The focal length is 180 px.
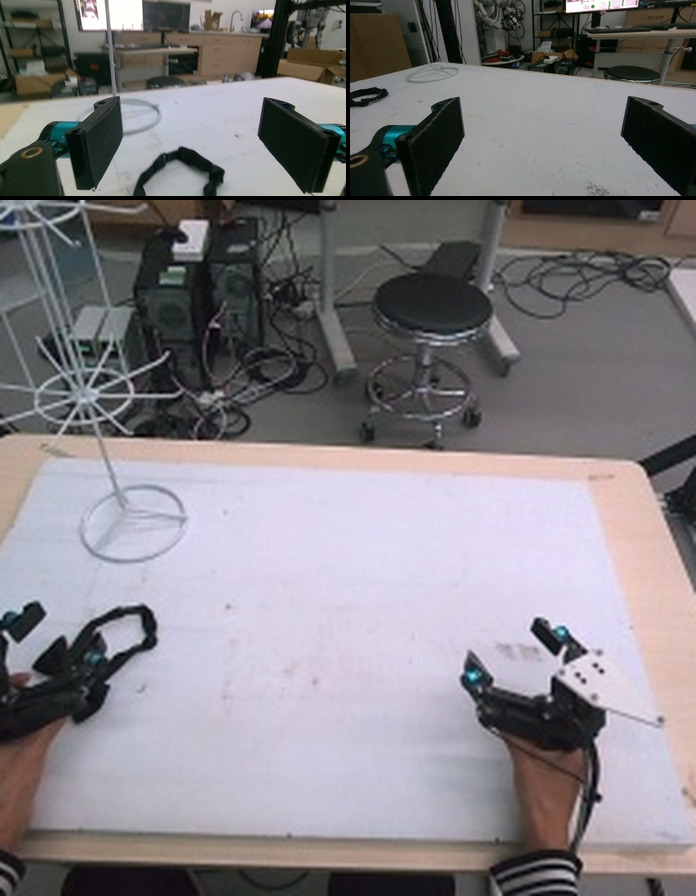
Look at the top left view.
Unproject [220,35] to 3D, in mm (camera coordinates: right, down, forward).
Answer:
(830, -1092, 3085)

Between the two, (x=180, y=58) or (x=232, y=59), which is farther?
(x=232, y=59)

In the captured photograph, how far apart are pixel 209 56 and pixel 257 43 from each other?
1162mm

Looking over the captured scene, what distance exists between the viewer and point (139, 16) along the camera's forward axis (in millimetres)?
1687

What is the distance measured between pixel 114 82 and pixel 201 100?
19.2 cm

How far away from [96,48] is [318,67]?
9.387ft

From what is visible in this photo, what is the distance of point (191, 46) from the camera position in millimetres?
2925

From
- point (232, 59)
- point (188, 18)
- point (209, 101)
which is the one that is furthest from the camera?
point (232, 59)

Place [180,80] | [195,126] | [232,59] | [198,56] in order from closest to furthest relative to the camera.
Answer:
[195,126] < [180,80] < [198,56] < [232,59]

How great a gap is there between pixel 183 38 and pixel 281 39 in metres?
1.699

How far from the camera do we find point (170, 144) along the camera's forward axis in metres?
0.233

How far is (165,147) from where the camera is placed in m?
0.225

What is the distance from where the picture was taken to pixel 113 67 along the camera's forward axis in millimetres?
280

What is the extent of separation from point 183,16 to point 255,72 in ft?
8.311

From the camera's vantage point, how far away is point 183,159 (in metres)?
0.197

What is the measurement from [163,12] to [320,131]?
1.969m

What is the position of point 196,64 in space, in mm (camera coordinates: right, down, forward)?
(425, -590, 3157)

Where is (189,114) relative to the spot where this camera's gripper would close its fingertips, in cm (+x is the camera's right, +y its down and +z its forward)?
(2.1, 2.3, 20.9)

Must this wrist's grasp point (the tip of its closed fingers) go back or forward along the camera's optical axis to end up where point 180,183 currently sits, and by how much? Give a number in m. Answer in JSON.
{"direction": "forward", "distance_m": 0.058}

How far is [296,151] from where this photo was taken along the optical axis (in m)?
0.072

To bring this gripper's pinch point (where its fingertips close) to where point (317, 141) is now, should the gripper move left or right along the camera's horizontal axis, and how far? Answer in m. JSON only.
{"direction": "right", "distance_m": 0.041}

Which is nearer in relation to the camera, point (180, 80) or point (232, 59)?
point (180, 80)

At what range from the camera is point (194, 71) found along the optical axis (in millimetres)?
3177

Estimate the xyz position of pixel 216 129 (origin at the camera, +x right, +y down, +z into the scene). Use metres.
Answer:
(0.066, 0.048, 0.274)

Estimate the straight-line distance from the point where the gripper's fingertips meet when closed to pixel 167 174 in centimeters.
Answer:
10.0

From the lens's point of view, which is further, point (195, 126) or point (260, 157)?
point (195, 126)

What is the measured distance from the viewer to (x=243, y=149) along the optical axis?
0.227m
